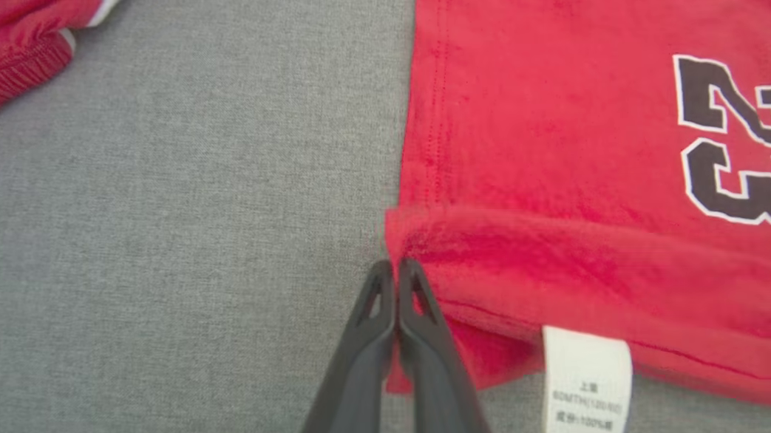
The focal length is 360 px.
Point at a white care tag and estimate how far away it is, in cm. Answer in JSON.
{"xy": [586, 357], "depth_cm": 11.0}
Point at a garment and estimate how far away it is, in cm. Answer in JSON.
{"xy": [626, 209], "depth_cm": 17.4}
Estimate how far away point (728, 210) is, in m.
0.174
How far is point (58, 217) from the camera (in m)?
0.155
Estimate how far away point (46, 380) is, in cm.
14.1
